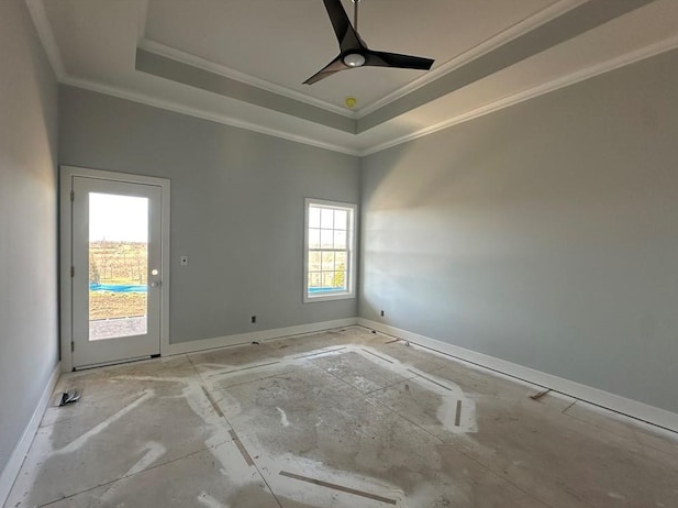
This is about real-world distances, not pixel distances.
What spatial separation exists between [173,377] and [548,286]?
4.09 metres

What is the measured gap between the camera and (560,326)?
327 centimetres

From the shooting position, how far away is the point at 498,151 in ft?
12.5

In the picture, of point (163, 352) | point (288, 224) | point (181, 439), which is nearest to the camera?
point (181, 439)

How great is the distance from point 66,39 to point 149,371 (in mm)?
3251

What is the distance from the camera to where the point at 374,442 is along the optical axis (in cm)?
234

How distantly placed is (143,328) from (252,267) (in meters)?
1.54

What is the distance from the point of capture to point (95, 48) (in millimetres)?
2903

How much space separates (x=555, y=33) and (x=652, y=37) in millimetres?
713

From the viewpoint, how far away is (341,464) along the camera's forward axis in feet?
6.86

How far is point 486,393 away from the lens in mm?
3190

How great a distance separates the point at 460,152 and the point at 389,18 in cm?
190

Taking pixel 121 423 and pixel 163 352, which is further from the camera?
pixel 163 352

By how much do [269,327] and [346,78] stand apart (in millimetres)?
3558

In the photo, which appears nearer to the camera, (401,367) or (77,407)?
(77,407)

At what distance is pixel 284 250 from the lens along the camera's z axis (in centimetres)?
498

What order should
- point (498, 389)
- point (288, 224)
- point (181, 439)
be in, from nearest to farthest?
point (181, 439)
point (498, 389)
point (288, 224)

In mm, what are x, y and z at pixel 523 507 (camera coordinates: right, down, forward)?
(1032, 1415, 1773)

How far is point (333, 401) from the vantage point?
2949 mm

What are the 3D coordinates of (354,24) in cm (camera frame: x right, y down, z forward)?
(13, -199, 280)

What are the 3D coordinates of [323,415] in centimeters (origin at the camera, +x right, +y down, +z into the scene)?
(-13, 137, 271)

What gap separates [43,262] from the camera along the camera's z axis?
2.76 metres
